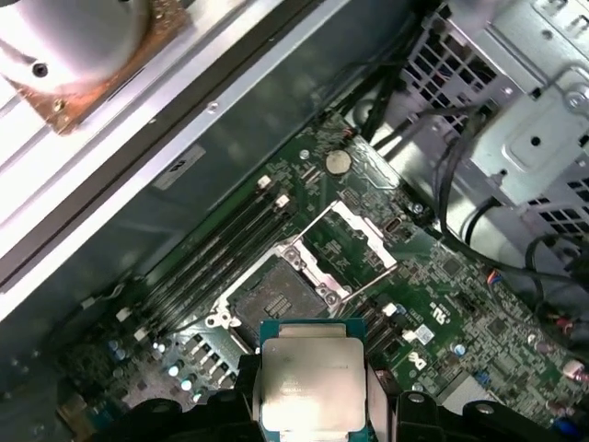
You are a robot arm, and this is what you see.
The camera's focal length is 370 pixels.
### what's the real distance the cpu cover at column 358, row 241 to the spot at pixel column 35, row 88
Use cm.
30.0 cm

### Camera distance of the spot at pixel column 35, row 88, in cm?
30.6 cm

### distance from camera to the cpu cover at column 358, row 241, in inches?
11.5 in

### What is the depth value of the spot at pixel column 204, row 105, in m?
0.147 m

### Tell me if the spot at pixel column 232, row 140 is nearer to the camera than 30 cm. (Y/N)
Y

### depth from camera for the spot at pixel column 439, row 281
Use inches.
11.4 in

